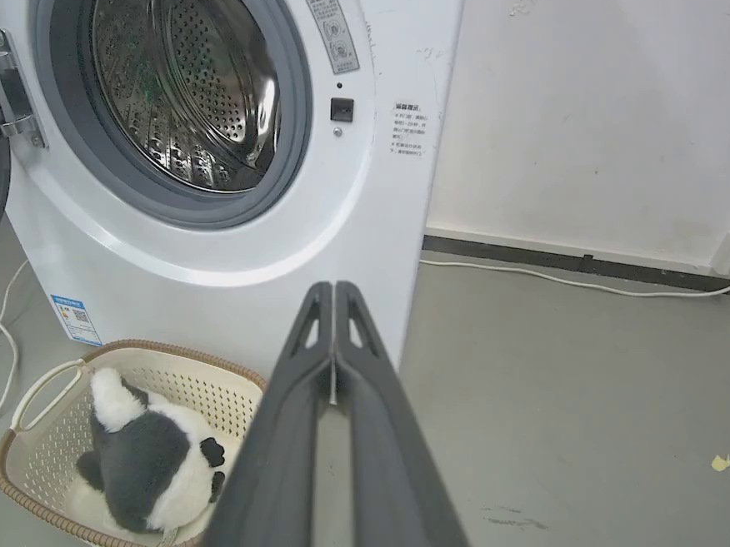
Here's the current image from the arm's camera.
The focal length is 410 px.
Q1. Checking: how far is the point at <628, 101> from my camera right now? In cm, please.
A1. Somewhere near 81.3 cm.

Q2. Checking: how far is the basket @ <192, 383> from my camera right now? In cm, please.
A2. Somewhere near 58.2 cm.

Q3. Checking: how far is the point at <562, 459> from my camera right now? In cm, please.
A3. Somewhere near 64.9 cm.

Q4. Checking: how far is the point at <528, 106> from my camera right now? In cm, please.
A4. Somewhere near 84.9 cm.

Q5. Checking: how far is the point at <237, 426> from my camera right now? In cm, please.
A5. Somewhere near 59.9 cm.

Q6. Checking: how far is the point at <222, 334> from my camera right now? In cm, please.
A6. Somewhere near 60.5 cm.

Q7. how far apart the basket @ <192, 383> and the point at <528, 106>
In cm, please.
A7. It's about 81.0 cm.

